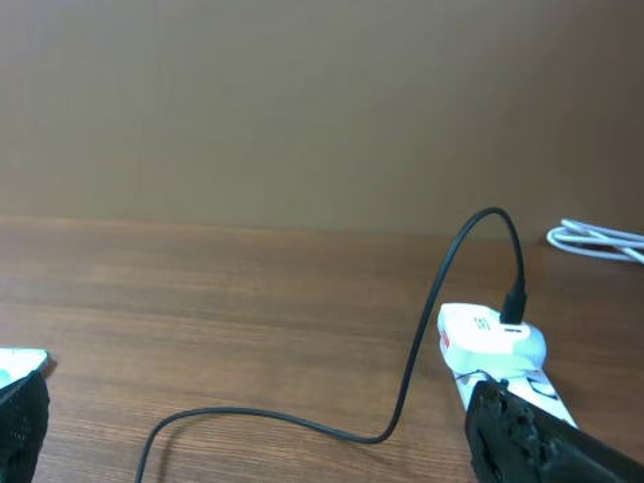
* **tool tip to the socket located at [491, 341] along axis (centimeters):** 19.2
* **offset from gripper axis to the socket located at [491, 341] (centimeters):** 17.3 to the right; 13.1 down
